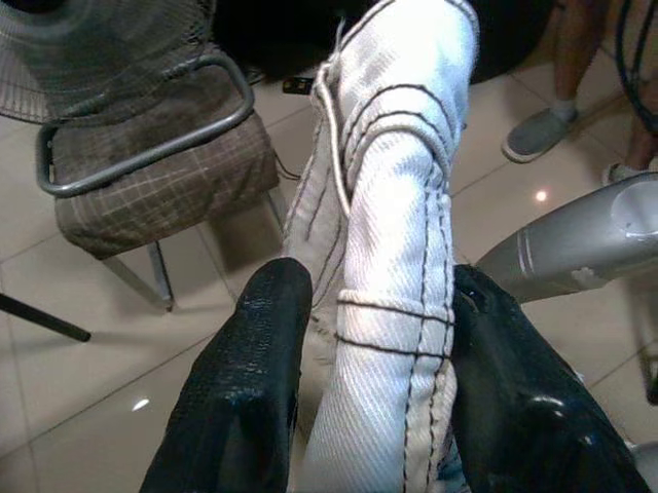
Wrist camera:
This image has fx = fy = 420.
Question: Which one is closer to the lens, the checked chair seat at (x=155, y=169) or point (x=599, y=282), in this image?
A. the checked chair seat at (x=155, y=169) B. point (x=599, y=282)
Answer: B.

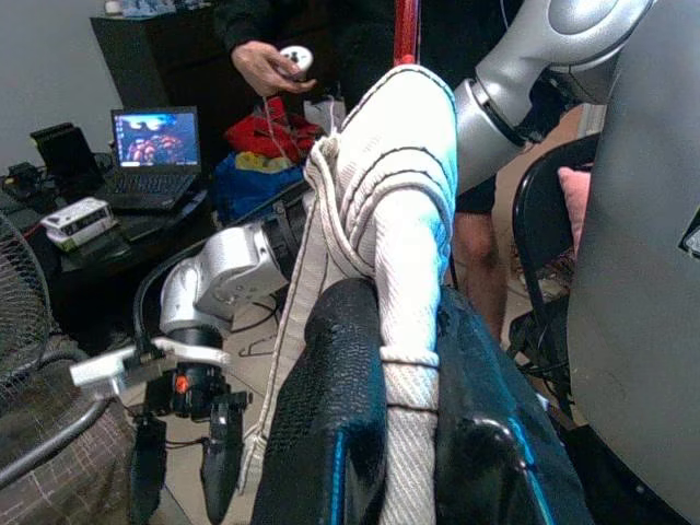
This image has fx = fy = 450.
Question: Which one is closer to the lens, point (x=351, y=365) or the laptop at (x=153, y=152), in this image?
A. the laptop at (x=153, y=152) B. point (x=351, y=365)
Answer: B.

